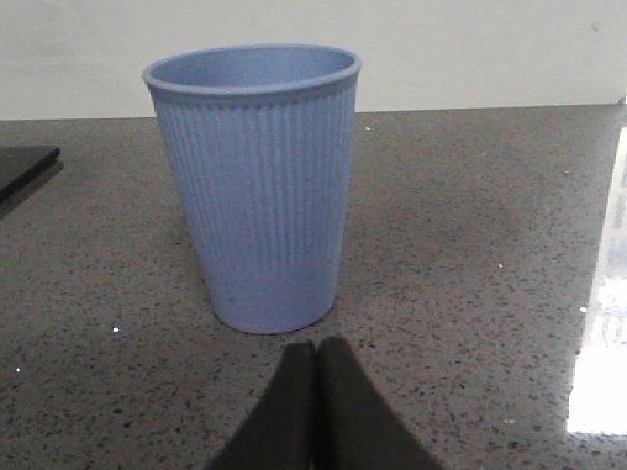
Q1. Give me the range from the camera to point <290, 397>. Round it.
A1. I'd say 3 inches.

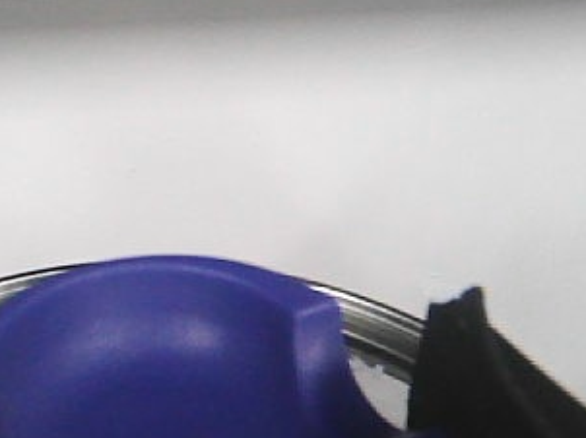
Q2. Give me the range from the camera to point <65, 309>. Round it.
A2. I'd say 5 inches.

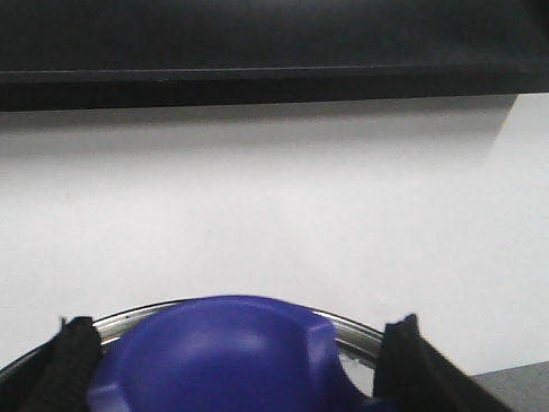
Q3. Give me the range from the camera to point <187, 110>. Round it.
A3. I'd say 15 inches.

